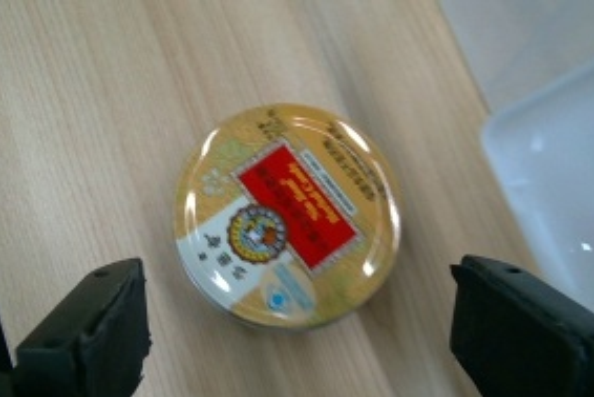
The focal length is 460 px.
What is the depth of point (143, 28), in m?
0.173
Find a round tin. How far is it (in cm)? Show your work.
Position in the image: (288, 215)
Edges: (175, 217), (397, 217)
Apparent span = 397 − 175 = 222 px
Physical span ≈ 6.6 cm
Depth = focal length × physical span / apparent span = 460 × 6.6 / 222 = 13.7 cm
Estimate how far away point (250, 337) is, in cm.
15.3
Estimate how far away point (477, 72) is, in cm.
17.4
